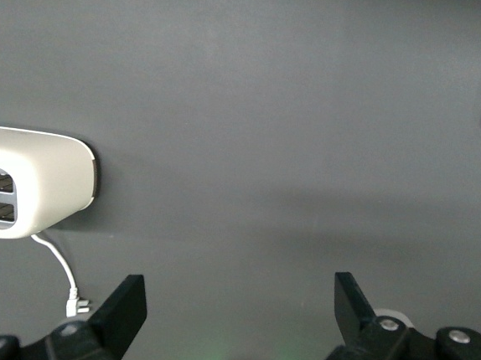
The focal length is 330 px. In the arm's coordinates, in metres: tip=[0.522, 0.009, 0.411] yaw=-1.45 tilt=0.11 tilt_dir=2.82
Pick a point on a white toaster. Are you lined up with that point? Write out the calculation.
White toaster: at (41, 183)
Spot straight below the gripper: (266, 163)
Gap right in the picture ≈ -0.306 m
Gap up in the picture ≈ 0.000 m
Picture right, in the arm's axes = (cos(yaw), sin(yaw)) = (cos(-1.45), sin(-1.45)) = (0.121, -0.993)
Picture up, in the arm's axes = (-sin(yaw), cos(yaw)) = (0.993, 0.121)
Move = gap right · picture right + gap up · picture up = -0.306 · (0.121, -0.993) + 0.000 · (0.993, 0.121) = (-0.037, 0.304) m
Goal = tip + move = (0.522, 0.009) + (-0.037, 0.304) = (0.485, 0.313) m
Distance to move = √((-0.037)² + 0.304²) = 0.306 m
Lined up (within 0.02 m)? 0.306 ≥ 0.02, so no
